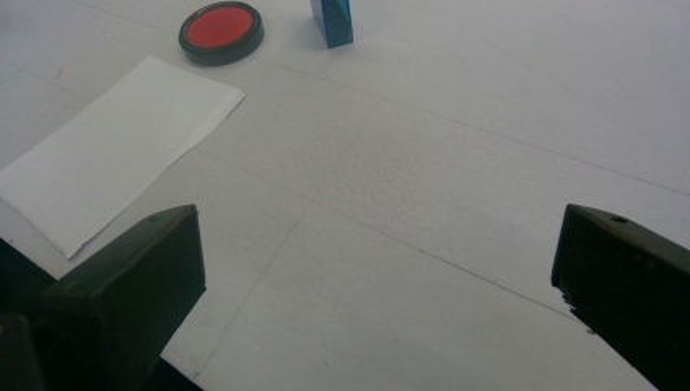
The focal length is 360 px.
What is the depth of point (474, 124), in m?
0.226
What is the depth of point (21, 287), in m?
0.207
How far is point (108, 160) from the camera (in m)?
0.243
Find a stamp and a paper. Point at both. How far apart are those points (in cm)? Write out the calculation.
Stamp: pixel (331, 20), depth ≈ 26.1 cm
Paper: pixel (122, 150), depth ≈ 24.6 cm
Difference across the image ≈ 17.6 cm
Depth difference = 26.1 − 24.6 = 1.5 cm
Total distance = √(difference across the image² + depth difference²) = √(17.6² + 1.5²) = 17.7 cm
